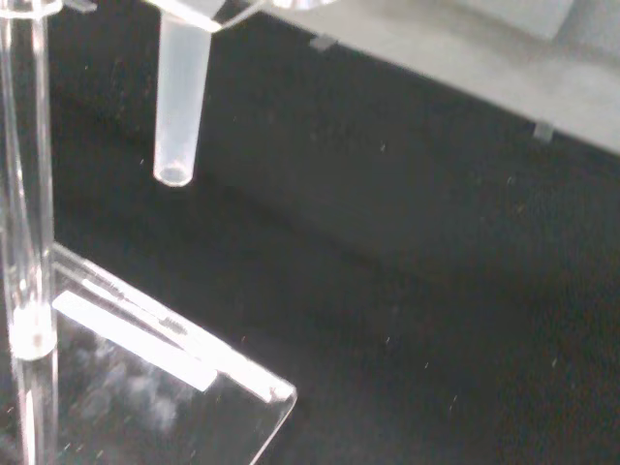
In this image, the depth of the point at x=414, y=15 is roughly 36.1 inches.
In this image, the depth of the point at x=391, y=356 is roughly 11.7 inches.
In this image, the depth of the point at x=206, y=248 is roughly 12.8 inches.
